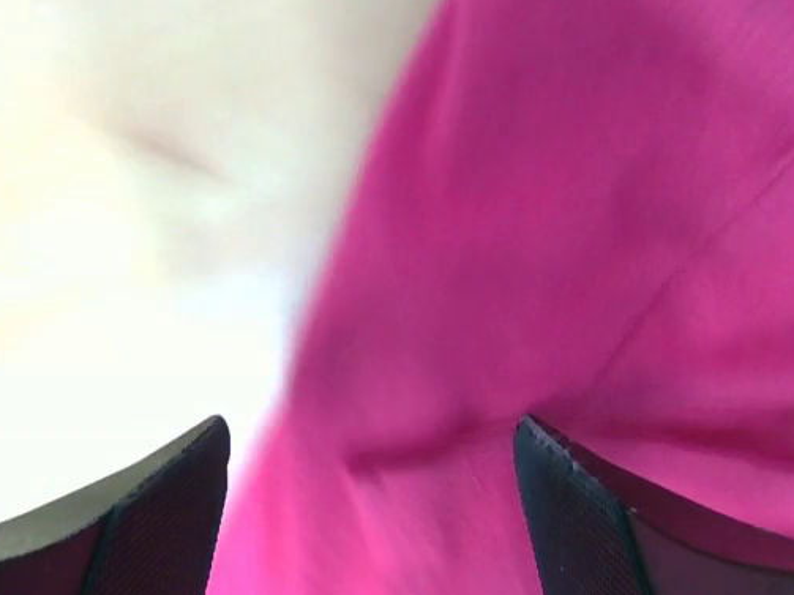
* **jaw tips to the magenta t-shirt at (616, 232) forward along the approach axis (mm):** 29
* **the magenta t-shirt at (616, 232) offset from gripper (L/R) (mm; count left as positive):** -56
